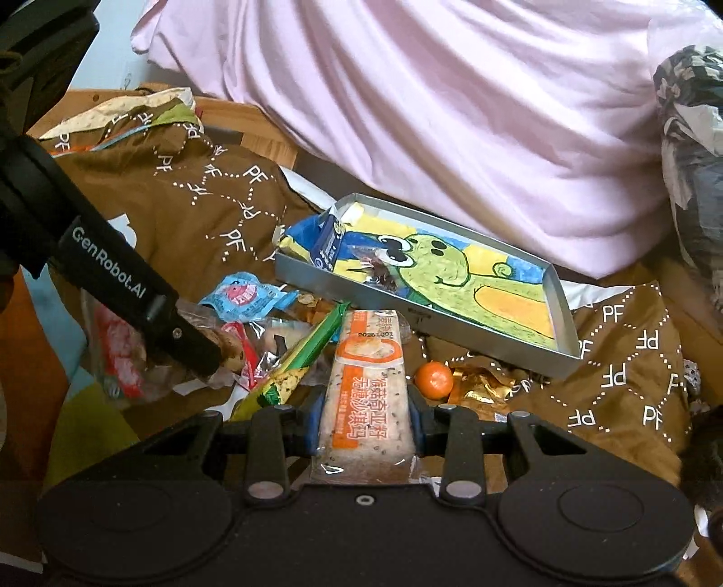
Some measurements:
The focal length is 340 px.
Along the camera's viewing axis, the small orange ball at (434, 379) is 28 cm out.
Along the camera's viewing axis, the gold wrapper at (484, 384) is 28 cm out.
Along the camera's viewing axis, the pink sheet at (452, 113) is 47 cm out.
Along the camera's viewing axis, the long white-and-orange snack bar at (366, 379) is 13 cm out.
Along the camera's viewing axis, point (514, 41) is 40 cm out.
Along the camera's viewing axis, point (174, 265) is 29 cm out.
